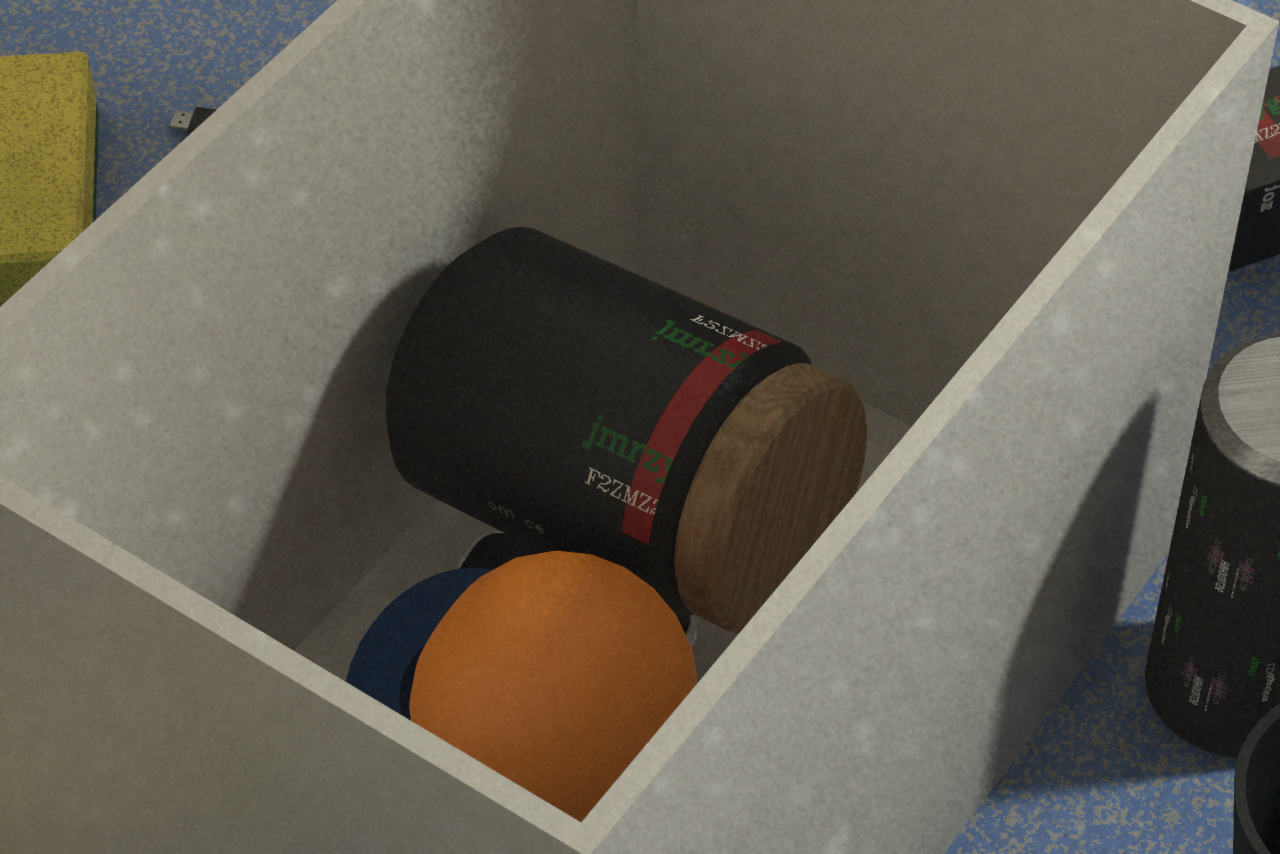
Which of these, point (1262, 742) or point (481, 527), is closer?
point (1262, 742)

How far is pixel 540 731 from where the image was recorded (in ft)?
2.570

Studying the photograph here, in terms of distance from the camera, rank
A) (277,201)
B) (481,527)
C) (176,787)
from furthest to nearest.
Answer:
(481,527) > (277,201) > (176,787)

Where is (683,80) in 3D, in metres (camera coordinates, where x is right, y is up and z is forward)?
(0.013, 0.104, 0.967)

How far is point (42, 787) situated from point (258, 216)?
15.5 centimetres

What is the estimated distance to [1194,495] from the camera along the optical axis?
86.9 cm

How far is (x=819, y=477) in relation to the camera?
0.881 meters

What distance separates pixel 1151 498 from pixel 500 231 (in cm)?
20.3

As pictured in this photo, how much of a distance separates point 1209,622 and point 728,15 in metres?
0.221

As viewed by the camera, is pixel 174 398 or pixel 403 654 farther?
pixel 403 654

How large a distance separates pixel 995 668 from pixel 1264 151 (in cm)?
25.2

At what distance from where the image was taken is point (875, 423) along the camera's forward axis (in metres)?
1.015

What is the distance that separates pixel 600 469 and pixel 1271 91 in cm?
31.9

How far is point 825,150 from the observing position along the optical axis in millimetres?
949

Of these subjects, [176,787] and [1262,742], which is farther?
[1262,742]

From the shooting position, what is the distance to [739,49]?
0.942 meters

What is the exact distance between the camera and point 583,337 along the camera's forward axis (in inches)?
34.28

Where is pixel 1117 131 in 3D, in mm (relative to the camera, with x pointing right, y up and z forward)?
(128, 79, 870)

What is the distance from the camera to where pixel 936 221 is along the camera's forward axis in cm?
94.0

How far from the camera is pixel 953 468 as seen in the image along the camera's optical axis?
0.754 metres

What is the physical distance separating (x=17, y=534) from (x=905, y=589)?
8.14 inches

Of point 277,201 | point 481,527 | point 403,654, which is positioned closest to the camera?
point 277,201

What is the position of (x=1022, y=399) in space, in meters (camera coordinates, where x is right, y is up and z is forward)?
(0.092, 0.007, 0.776)
